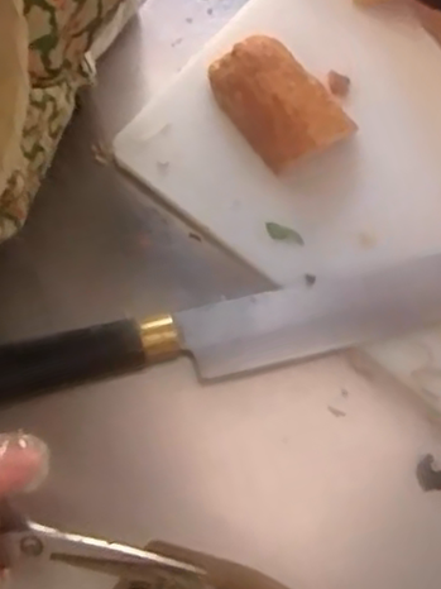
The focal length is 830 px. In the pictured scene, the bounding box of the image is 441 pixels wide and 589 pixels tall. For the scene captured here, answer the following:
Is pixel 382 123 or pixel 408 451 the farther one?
pixel 382 123

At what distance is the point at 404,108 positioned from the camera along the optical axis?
0.53 meters

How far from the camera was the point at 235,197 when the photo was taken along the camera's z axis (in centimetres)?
49.9

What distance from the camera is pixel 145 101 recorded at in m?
0.53

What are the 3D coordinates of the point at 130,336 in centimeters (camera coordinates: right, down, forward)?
(-5.0, 2.4, 46.4)

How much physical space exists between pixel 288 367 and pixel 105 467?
11.8 cm

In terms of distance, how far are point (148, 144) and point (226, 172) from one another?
51 mm

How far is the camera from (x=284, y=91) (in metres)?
0.49

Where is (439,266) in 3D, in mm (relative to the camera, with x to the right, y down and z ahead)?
(129, -16, 494)

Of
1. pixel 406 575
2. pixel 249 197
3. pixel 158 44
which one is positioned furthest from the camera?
pixel 158 44

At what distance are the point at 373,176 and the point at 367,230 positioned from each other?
0.118ft

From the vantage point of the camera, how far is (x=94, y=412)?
46.5 cm

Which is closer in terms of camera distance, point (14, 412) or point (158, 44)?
point (14, 412)

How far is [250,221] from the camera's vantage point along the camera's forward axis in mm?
494

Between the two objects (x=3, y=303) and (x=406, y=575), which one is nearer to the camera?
(x=406, y=575)

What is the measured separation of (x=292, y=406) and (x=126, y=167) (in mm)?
175

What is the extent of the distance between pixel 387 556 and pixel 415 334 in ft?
0.41

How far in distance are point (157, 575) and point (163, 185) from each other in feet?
0.76

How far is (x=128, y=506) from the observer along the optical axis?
0.46m

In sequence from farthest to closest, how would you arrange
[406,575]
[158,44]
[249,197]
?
[158,44] > [249,197] > [406,575]

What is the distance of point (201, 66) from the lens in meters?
0.54

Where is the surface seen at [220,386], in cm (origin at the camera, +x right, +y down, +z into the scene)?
(0.0, 5.3, 47.5)

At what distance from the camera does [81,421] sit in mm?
463
